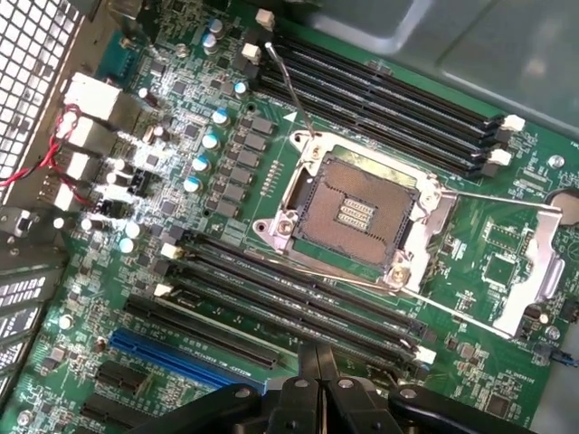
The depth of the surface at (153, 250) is 20.7cm.
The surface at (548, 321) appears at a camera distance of 20.9cm.
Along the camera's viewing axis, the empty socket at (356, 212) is 20.8cm out.
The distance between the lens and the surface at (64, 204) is 19.0cm.
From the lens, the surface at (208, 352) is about 20.6cm away.
